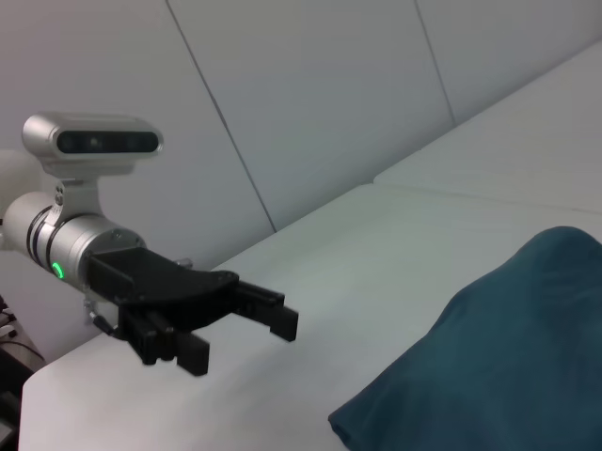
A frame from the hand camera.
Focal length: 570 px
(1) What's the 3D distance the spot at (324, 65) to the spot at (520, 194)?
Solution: 413 millimeters
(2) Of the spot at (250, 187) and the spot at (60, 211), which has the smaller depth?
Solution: the spot at (60, 211)
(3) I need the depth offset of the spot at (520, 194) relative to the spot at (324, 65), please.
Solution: -267 millimeters
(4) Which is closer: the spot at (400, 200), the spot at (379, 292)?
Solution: the spot at (379, 292)
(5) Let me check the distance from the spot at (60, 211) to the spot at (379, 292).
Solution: 320 millimeters
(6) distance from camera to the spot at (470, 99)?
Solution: 1059 millimeters
